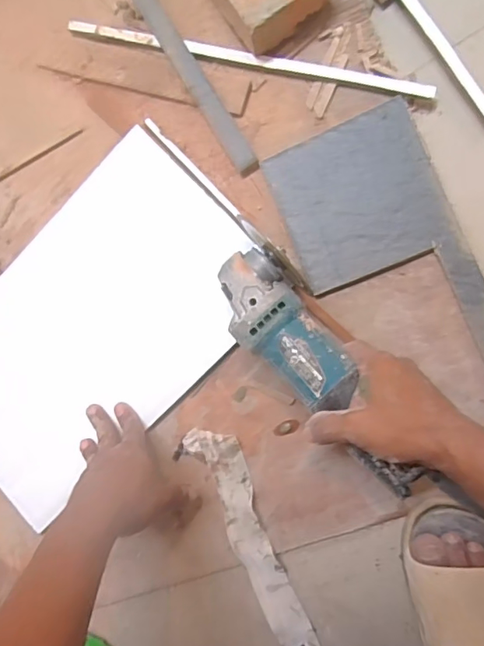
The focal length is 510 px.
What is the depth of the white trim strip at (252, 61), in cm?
52.9
